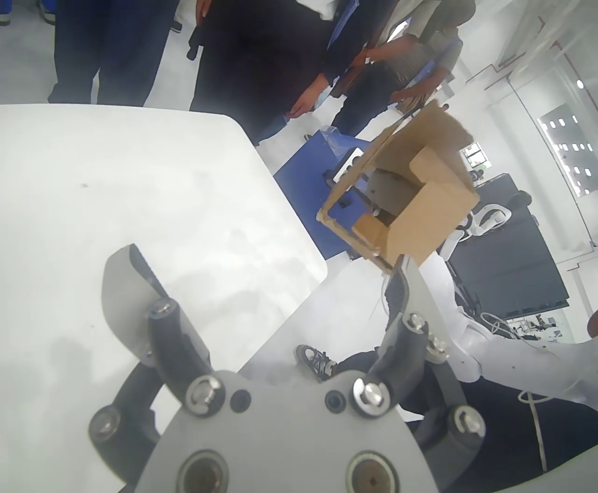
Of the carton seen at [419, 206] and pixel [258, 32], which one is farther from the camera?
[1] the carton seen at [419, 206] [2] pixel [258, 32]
[2]

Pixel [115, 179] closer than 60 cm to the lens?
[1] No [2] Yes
[2]

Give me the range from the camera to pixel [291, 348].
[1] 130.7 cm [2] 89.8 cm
[1]

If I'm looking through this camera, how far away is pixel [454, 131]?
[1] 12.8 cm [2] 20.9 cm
[1]

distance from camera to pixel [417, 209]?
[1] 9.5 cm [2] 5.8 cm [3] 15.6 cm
[3]

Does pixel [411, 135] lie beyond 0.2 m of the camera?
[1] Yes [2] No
[2]

